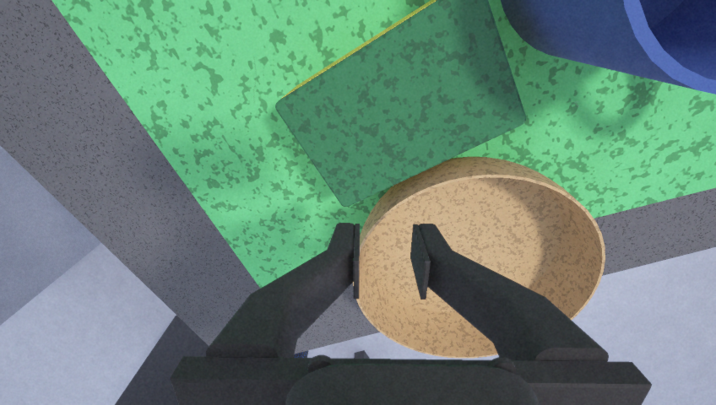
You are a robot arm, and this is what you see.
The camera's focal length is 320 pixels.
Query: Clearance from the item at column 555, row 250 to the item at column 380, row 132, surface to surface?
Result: 0.7 centimetres
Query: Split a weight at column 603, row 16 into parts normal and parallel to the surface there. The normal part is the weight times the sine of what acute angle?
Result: 0 degrees
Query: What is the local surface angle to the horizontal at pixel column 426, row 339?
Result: 87 degrees
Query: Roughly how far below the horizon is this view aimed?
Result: 60 degrees
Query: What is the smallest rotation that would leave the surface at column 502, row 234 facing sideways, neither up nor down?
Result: 90 degrees
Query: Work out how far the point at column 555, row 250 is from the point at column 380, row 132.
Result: 14.6 centimetres
